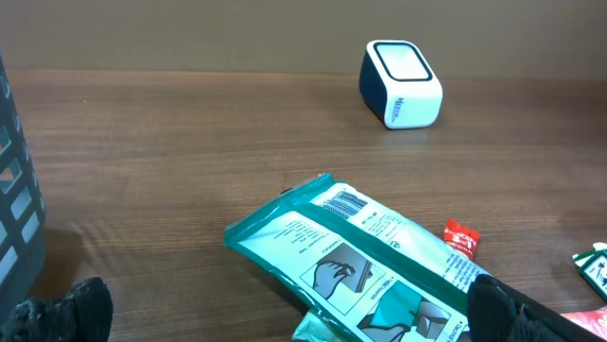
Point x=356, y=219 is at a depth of 0.294 meters.
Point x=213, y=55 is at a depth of 0.577 meters.
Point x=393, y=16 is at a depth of 0.592 meters.
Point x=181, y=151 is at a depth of 0.404 meters.
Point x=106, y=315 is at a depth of 0.089 meters.
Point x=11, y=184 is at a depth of 0.199 meters.
